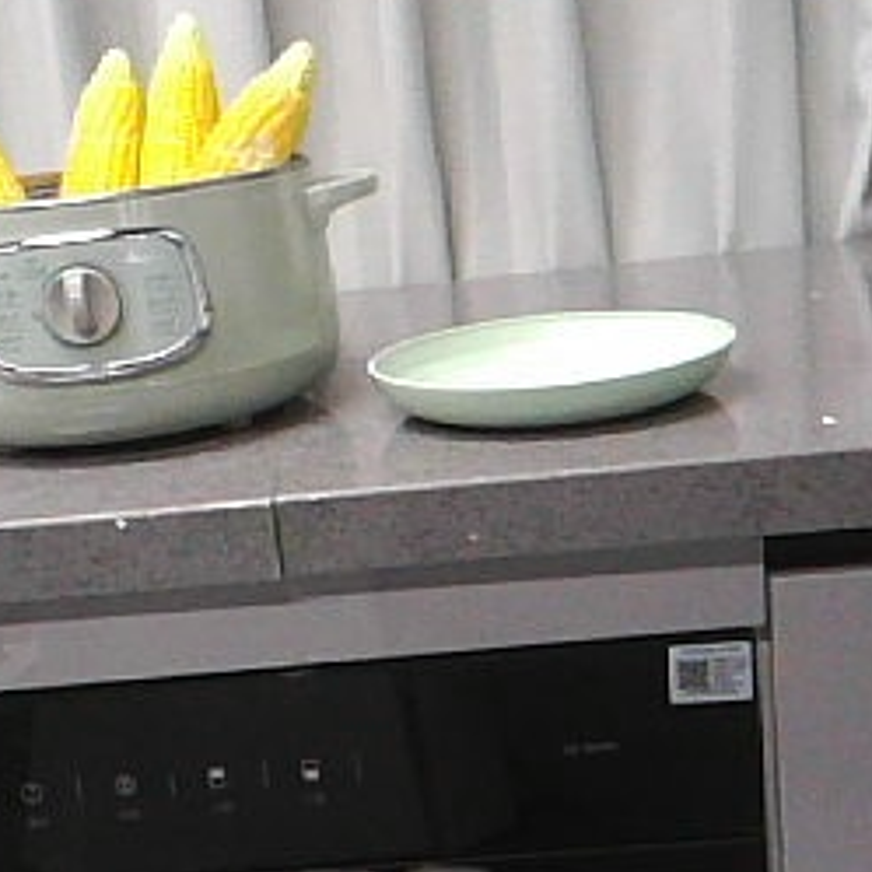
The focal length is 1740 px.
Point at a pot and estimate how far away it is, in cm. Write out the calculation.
Position in the image: (141, 313)
Edge pixels: (104, 199), (123, 440)
Apparent size = √((123 − 104)² + (440 − 199)²) = 242 px
Physical size ≈ 12.4 cm
Distance from the camera = focal length × physical size / apparent size = 1740 × 12.4 / 242 = 89.2 cm
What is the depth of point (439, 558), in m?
0.824
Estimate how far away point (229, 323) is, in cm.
90.8
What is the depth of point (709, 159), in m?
1.391
